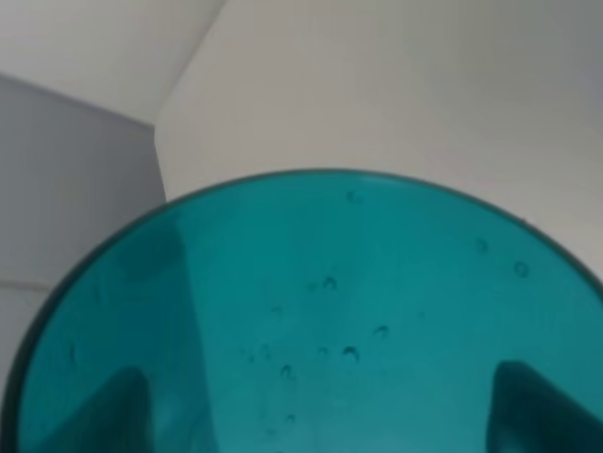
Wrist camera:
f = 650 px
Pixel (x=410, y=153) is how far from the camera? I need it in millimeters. 359
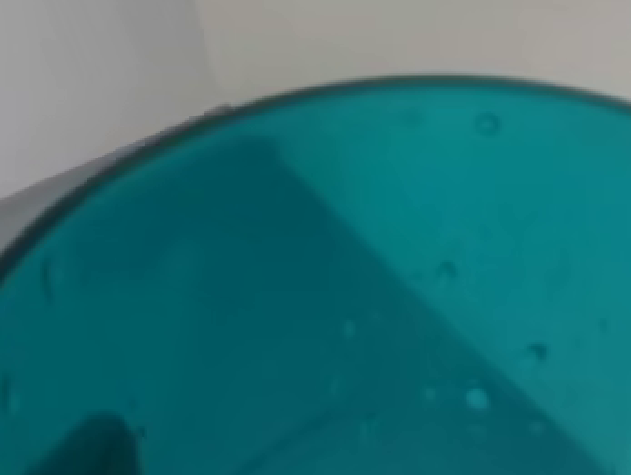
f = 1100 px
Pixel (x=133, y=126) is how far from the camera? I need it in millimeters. 614
